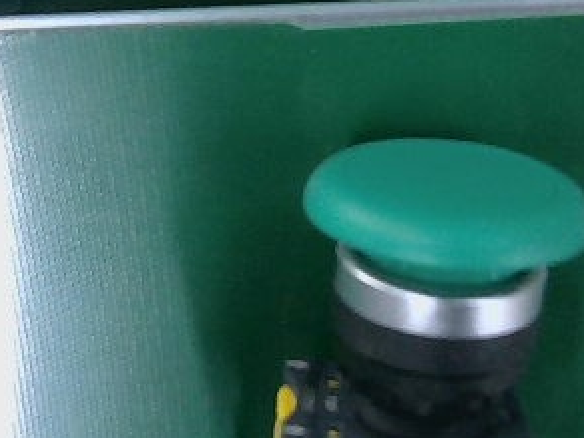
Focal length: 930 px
1. how far between the surface at x=222, y=60 and the surface at x=200, y=367
I need it in inches.
Approx. 1.9 inches.
2. What's the depth to the surface at x=559, y=337, in inches?
Approx. 5.9 inches.
3. How far away does the surface at x=200, y=367 sit from the point where this was shot, in inches?
Approx. 5.9 inches.
4. Length of the straight line joining the surface at x=581, y=391 and the surface at x=104, y=26, in inches?
Approx. 3.7 inches.
5. How far is the surface at x=347, y=405 from me, looking through this camera, in inches?
Approx. 5.4 inches.
6. Along the viewing direction, how far away is the surface at x=581, y=391, in inches?
Approx. 5.9 inches.
